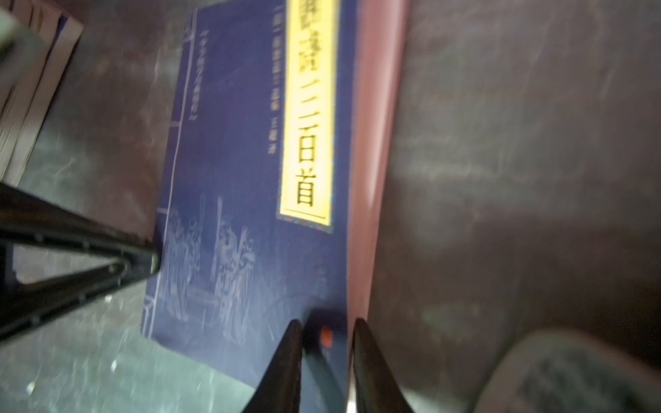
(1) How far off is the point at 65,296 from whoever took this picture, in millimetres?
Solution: 110 millimetres.
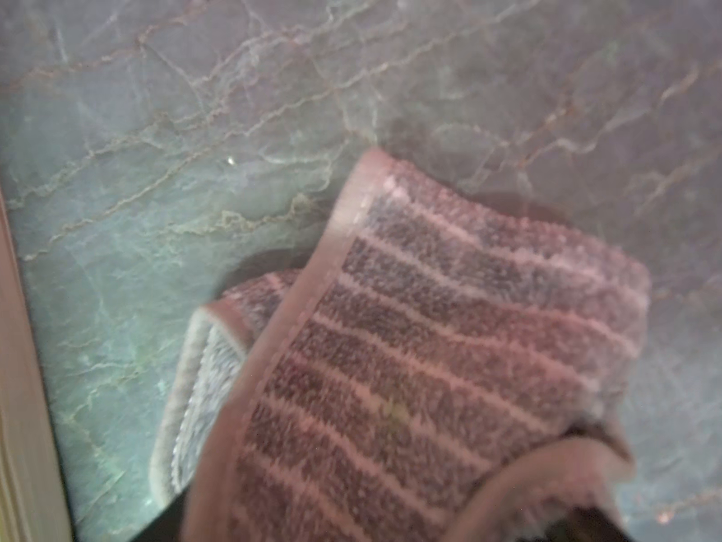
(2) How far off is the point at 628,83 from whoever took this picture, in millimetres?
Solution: 88 millimetres.
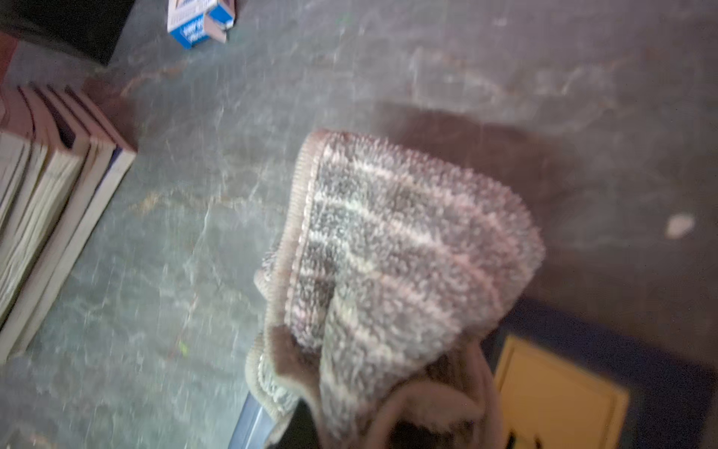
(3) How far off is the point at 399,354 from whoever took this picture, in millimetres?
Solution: 55 millimetres.
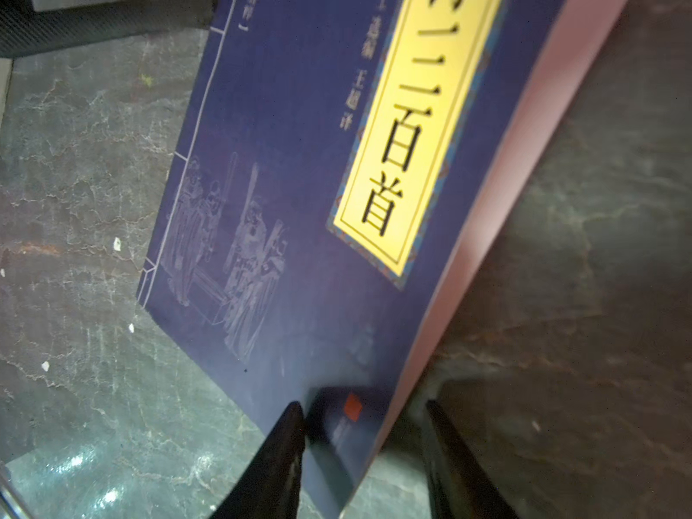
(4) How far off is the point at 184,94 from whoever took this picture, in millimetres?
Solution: 141 millimetres.
